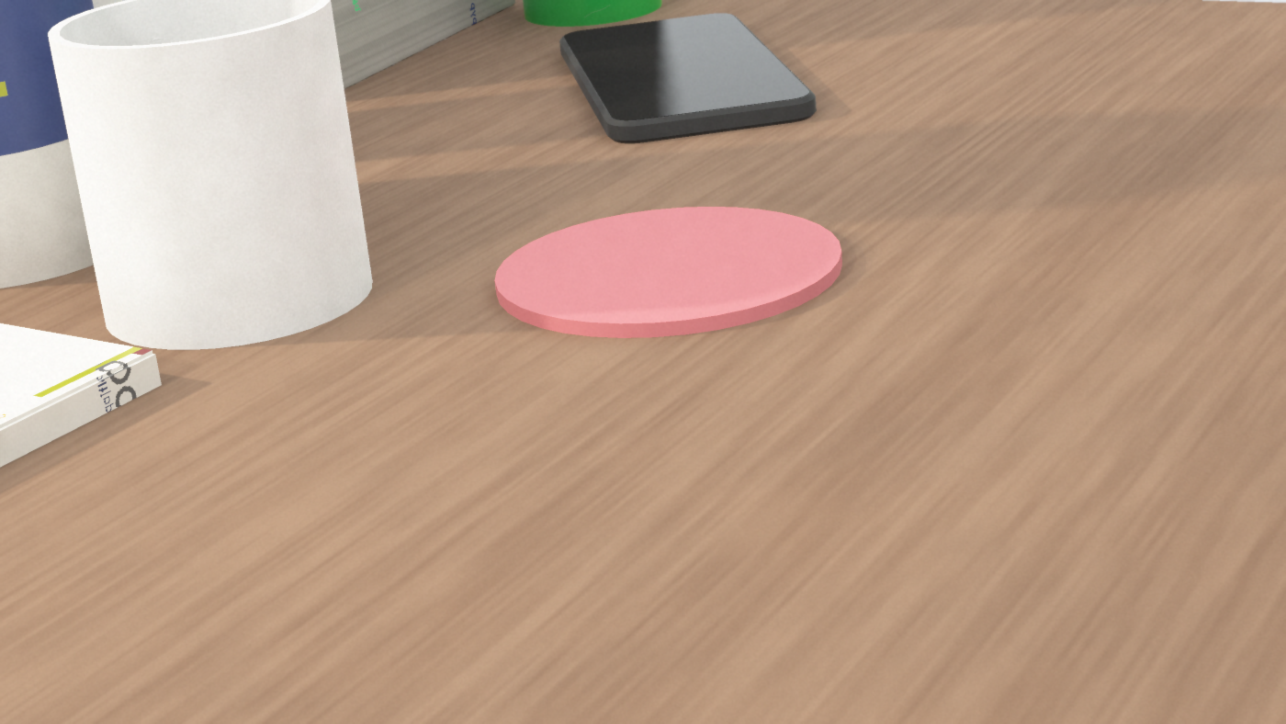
The phone at 682,78 and the coaster at 669,272 differ in depth, and the closer of them is the coaster.
Of the surface at 901,312 and the surface at 40,189, the one nearer the lens is the surface at 901,312.
In this image, the depth of the mug at 213,168 is roughly 21.6 inches.
The depth of the surface at 413,301 is 23.1 inches.
The segment joining the phone at 682,78 and the mug at 213,168 has a length of 9.9 inches.
From where the picture was taken, the surface at 211,275 is about 22.0 inches away.
The image puts the surface at 302,287 at a depth of 22.4 inches.
In the real scene, the coaster at 669,272 and the surface at 831,283 are separated by 1.8 inches, point to point.
